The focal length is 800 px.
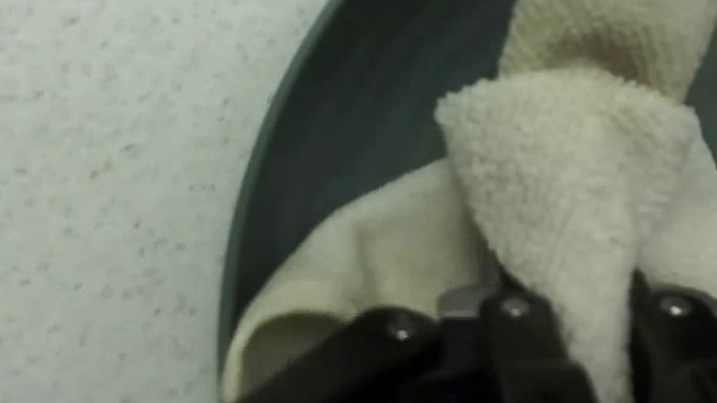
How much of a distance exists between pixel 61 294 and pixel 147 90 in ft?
0.17

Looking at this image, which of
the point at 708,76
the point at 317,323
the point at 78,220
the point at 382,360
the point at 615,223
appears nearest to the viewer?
the point at 382,360

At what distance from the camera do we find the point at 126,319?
0.645 feet

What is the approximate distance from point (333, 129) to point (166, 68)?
4.3 cm

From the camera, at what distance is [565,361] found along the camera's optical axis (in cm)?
10.6

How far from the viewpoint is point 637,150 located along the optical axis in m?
0.14

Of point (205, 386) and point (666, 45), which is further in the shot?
point (205, 386)

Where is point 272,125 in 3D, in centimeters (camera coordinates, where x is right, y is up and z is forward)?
(-1.7, 1.5, 16.2)

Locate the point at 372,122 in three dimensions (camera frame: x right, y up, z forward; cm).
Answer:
(0.3, 1.9, 19.4)

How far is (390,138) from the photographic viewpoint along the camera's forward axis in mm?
198

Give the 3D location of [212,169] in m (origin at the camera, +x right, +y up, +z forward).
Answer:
(-0.035, 0.008, 0.196)

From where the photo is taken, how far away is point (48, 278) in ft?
0.63

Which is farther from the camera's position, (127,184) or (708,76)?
(708,76)

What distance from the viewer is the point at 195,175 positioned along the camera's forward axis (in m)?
0.20

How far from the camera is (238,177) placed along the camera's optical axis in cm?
19.8

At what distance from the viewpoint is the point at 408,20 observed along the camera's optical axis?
0.19m

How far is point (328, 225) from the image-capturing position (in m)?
0.18

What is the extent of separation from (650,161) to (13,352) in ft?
0.48

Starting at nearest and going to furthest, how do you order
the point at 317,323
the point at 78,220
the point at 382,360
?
the point at 382,360 → the point at 317,323 → the point at 78,220

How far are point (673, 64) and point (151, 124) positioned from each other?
11.7 centimetres

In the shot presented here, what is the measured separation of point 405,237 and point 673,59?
6.5 centimetres

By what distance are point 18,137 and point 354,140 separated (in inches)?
3.04

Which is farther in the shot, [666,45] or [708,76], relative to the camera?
[708,76]
